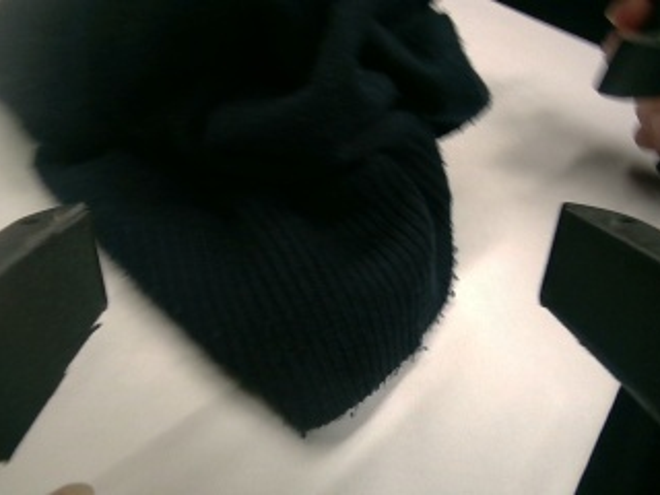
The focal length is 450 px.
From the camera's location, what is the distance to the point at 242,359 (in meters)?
0.127

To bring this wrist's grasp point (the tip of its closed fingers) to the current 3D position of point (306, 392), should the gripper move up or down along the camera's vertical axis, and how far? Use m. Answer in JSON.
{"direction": "down", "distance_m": 0.045}

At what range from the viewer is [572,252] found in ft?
0.276

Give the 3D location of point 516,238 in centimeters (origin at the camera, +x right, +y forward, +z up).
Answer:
(8.4, 20.8, 0.4)

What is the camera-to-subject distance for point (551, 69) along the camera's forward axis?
1.303 feet

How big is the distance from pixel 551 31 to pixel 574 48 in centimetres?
3.9

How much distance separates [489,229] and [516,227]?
16 millimetres

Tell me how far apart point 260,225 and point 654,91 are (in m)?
0.169

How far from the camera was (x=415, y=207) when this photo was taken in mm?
143

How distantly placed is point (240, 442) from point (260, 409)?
11mm

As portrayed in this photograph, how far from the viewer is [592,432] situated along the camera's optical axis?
0.146 meters

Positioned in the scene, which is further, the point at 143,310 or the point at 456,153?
the point at 456,153

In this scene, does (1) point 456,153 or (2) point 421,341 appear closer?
(2) point 421,341

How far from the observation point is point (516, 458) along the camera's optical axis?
0.435 ft

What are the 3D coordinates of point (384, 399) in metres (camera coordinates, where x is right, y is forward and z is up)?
(0.016, 0.134, -0.045)

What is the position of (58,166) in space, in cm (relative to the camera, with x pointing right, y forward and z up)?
(-10.1, 16.0, 3.0)

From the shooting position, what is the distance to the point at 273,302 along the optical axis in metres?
0.132

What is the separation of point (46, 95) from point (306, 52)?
0.105 m

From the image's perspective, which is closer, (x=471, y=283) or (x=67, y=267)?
(x=67, y=267)

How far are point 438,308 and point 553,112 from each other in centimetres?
23.8

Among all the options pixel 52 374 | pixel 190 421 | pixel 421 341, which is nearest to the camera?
pixel 52 374

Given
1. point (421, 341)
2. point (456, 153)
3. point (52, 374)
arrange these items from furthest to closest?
1. point (456, 153)
2. point (421, 341)
3. point (52, 374)

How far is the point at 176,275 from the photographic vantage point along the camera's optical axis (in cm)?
13.8

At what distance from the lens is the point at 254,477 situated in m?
0.109

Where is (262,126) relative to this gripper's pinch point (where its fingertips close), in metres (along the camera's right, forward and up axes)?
(-0.018, 0.023, 0.031)

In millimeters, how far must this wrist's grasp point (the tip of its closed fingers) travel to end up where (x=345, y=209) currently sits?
38

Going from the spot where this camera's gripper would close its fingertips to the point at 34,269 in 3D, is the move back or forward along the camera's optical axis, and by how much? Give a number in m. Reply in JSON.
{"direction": "back", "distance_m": 0.047}
